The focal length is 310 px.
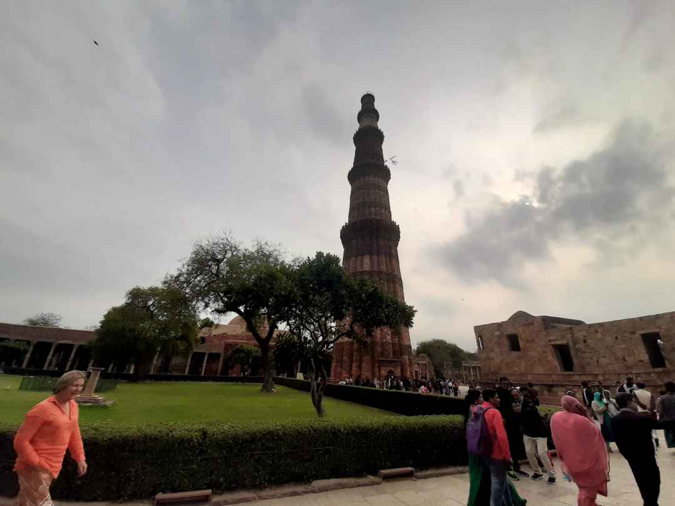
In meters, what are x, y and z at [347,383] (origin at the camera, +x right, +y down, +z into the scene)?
(0.95, 11.99, 28.16)

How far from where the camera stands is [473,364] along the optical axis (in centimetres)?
5456

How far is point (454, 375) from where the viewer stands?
177 feet

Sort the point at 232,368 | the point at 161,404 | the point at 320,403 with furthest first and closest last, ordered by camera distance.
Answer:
the point at 232,368 → the point at 161,404 → the point at 320,403

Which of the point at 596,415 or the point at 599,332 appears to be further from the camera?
the point at 599,332

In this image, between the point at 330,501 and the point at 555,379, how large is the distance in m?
21.5

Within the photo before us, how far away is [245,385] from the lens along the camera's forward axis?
3078 centimetres

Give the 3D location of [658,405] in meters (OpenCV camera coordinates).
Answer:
(6.99, 3.31, 6.66)

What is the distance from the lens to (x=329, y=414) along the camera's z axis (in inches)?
555

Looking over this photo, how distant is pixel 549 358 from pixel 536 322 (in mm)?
2548

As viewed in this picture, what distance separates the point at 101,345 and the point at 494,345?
34.5 meters

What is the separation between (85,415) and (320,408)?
8.56 metres

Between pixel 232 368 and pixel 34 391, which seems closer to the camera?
pixel 34 391

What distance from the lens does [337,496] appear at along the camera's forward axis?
5250 mm

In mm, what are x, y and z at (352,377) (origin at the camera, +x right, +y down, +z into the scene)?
(1567, 12762, 31328)

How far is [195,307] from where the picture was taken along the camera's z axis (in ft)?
82.8

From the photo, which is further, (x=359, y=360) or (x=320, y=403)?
(x=359, y=360)

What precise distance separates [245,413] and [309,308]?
5063 millimetres

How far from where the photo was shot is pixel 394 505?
15.9ft

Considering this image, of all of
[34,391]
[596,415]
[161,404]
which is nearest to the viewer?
[596,415]

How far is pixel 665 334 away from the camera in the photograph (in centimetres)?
1666

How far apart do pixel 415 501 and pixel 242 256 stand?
838 inches

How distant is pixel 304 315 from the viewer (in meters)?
15.1
